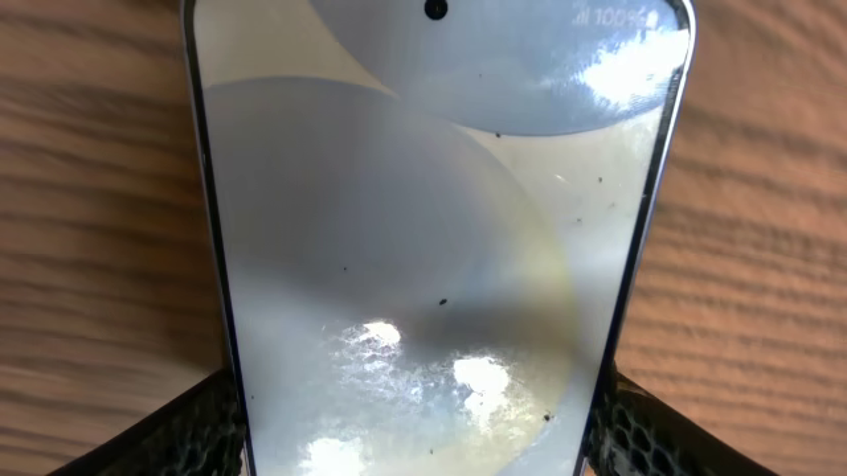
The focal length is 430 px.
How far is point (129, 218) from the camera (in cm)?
8.2
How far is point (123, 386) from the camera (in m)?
0.095
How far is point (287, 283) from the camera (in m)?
0.080
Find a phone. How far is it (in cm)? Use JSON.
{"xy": [433, 132], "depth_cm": 7.1}
